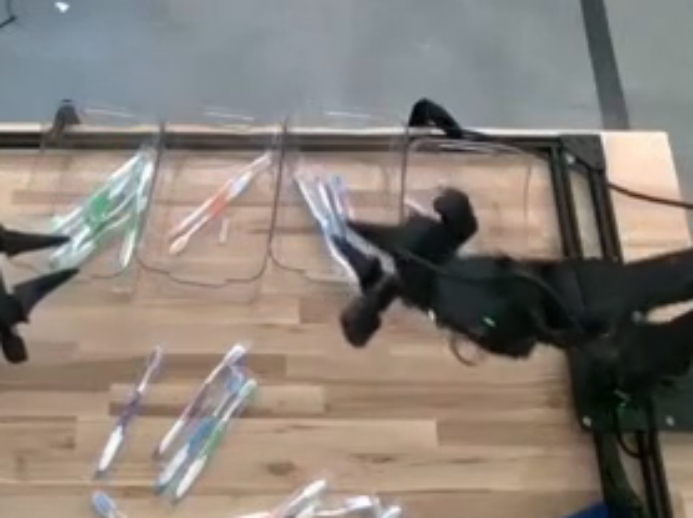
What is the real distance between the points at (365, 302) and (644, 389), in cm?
39.3
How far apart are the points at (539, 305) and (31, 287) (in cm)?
50.5
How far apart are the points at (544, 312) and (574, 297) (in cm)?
3.4
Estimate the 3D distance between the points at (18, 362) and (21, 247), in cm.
11.9
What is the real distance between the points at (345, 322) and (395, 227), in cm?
12.3
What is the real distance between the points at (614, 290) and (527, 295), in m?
0.093
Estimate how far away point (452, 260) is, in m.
0.747
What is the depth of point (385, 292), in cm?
77.4
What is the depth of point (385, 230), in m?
0.809
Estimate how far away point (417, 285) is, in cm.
70.9
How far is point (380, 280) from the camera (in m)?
0.780
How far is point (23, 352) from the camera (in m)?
0.821
